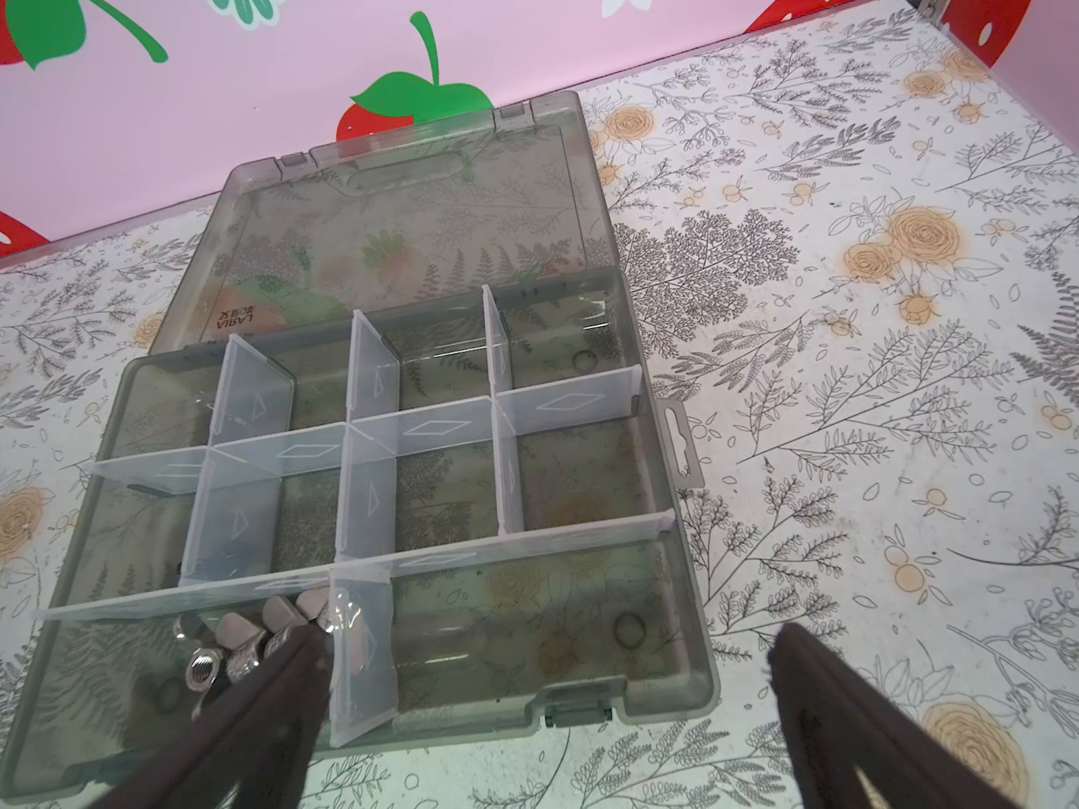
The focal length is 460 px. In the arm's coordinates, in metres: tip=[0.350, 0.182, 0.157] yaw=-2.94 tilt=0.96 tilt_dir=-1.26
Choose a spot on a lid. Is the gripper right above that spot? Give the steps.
Lid: pixel (425, 212)
Where the gripper would land: (593, 651)
Error right in the picture ≈ -0.116 m
Error up in the picture ≈ 0.287 m
Picture right, in the arm's axes = (cos(yaw), sin(yaw)) = (cos(-2.94), sin(-2.94)) = (-0.980, -0.200)
Picture up, in the arm's axes = (-sin(yaw), cos(yaw)) = (0.200, -0.980)
Move = error right * picture right + error up * picture up = -0.116 * (-0.980, -0.200) + 0.287 * (0.200, -0.980) = (0.171, -0.258) m
Target = tip + move = (0.350, 0.182) + (0.171, -0.258) = (0.521, -0.076) m
Length of the move = sqrt(0.171^2 + (-0.258)^2) = 0.310 m
Lined up (within 0.02 m)? 0.310 >= 0.02, so no
